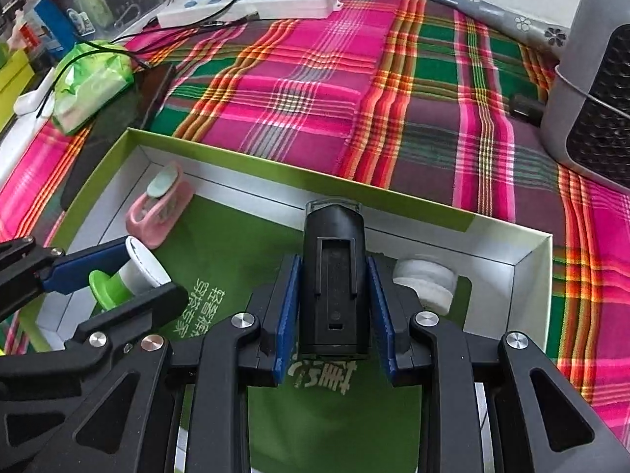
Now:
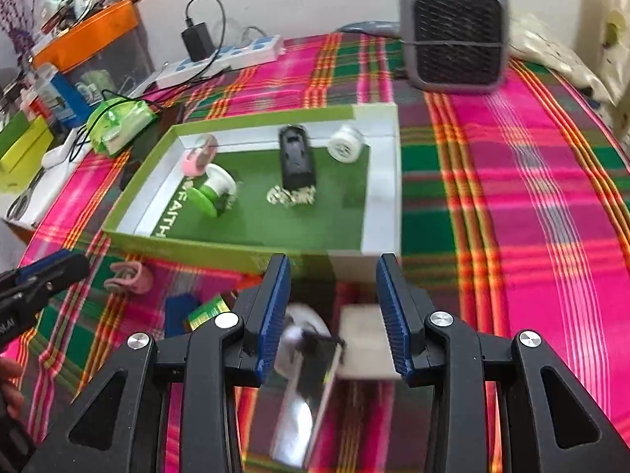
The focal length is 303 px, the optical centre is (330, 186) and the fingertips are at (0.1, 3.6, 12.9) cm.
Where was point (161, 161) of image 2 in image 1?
[106, 187]
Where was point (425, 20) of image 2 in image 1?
[610, 69]
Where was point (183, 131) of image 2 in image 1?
[147, 141]
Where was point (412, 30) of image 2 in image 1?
[592, 74]
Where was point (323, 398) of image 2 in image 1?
out of view
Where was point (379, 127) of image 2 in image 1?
[498, 252]
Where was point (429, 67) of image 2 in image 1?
[584, 134]
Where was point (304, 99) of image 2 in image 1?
[365, 116]
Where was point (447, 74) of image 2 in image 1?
[601, 156]
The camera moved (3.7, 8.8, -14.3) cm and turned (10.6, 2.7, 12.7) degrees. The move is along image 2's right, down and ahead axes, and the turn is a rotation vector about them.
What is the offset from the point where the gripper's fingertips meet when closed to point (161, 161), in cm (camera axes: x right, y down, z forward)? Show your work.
Same point in image 1: (106, 187)
Lens distortion: too large to triangulate
Depth ~ 28.2 cm
Right of the camera ~ -17.8 cm
Down from the camera ~ -2.5 cm
Offset = (right, down, depth) - fingertips = (-17.8, -2.5, 28.2) - (0.1, 3.6, 12.9) = (-17.9, -6.1, 15.3) cm
Is that point where the fingertips would close? no
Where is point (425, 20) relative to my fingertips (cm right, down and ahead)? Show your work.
Same point in image 1: (610, 69)
Lens distortion: too large to triangulate
Depth ~ 25.3 cm
Right of the camera ~ 9.3 cm
Down from the camera ~ -16.2 cm
Offset = (right, down, depth) - fingertips = (9.3, -16.2, 25.3) - (0.1, 3.6, 12.9) = (9.2, -19.8, 12.4) cm
Is that point where the fingertips would close? no
